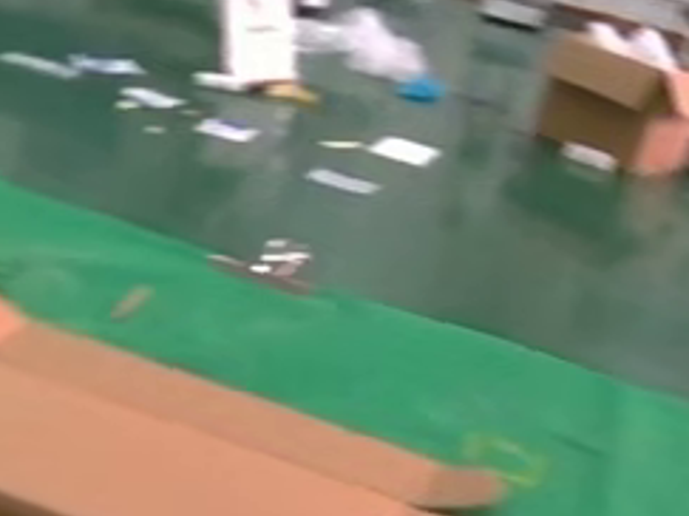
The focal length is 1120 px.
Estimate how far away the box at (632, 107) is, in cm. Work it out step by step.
Actual size ≈ 36.7 cm
Endpoints: (617, 161), (647, 60)
Apparent size = √((647 − 617)² + (161 − 60)²) = 105 px
Distance = focal length × actual size ÷ apparent size = 1120 × 36.7 ÷ 105 = 391.5 cm
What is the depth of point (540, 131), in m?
4.372
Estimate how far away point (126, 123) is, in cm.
338.1
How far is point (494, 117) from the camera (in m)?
4.360
